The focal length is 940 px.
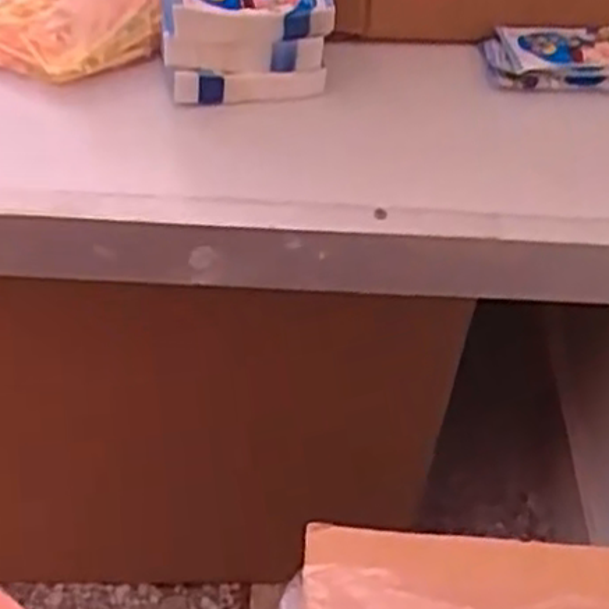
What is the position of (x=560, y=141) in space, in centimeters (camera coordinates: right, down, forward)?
(18.4, -11.7, 67.0)

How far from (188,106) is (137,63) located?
53 mm

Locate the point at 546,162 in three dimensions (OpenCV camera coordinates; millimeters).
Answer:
(174, -102, 671)

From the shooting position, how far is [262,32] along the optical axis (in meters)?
0.61

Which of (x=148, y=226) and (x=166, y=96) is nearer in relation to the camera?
(x=148, y=226)

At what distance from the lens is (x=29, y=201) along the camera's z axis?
1.864 feet

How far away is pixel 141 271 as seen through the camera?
1.922 ft

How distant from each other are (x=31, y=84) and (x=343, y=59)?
8.57 inches

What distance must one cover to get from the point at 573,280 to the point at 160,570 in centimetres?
66.9

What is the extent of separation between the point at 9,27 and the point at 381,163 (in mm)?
267

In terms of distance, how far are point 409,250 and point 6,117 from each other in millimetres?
324

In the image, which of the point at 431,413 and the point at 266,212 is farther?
the point at 431,413

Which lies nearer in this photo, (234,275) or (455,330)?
(234,275)

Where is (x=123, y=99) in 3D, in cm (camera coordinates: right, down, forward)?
(-12.6, -14.3, 65.7)

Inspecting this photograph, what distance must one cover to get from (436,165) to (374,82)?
73 mm

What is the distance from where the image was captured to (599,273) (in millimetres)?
577

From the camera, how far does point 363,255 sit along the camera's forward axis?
0.57m

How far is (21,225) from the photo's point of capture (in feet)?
1.81

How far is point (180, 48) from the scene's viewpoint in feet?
1.94

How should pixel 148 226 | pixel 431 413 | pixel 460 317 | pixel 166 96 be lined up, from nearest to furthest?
1. pixel 148 226
2. pixel 166 96
3. pixel 460 317
4. pixel 431 413

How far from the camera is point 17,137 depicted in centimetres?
70.4

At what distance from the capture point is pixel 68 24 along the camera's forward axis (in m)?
0.63

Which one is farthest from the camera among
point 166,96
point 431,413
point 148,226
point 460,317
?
point 431,413
